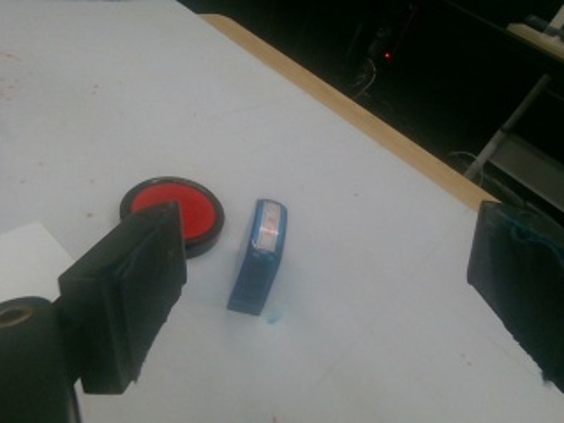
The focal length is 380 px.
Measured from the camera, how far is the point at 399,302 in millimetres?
280

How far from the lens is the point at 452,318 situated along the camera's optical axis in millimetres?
282

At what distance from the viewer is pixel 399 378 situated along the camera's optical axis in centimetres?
23.5

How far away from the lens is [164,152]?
0.326 meters

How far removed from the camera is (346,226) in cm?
32.4

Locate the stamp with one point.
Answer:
[258,254]

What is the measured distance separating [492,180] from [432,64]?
57.8 cm

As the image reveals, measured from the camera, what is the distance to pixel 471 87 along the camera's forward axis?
61.27 inches

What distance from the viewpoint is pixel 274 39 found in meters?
1.445

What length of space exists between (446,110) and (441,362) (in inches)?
64.70

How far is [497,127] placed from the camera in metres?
1.499

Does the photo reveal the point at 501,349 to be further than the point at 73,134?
No

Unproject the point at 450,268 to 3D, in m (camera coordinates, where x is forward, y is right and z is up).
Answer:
(0.322, 0.144, -0.049)

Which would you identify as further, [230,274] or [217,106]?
[217,106]

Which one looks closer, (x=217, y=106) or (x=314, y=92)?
(x=217, y=106)

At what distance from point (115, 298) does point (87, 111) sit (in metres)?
0.319

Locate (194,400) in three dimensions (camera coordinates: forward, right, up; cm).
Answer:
(19.4, -4.4, -9.5)

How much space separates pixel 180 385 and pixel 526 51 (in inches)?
47.33
